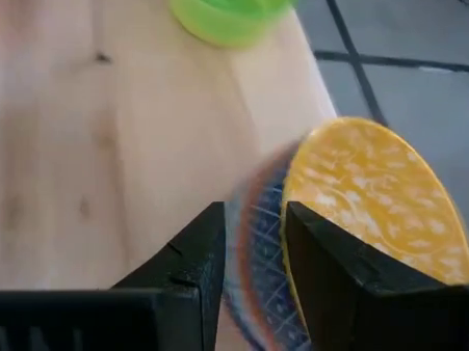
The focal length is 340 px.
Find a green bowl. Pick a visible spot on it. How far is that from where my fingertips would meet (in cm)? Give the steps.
Where the fingertips would meet: at (262, 221), depth ≈ 10.9 cm
Green bowl: at (246, 4), depth ≈ 31.8 cm
Ahead = object depth − fingertip depth = 31.8 − 10.9 = 20.9 cm
Right of the fingertips ≈ 0.5 cm
Down from the fingertips ≈ -16.8 cm
Straight-line distance = √(ahead² + right² + down²) = √(20.9² + 0.5² + (-16.8)²) = 26.8 cm
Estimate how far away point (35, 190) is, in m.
0.345
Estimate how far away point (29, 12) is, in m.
0.431
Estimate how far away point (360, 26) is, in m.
1.976
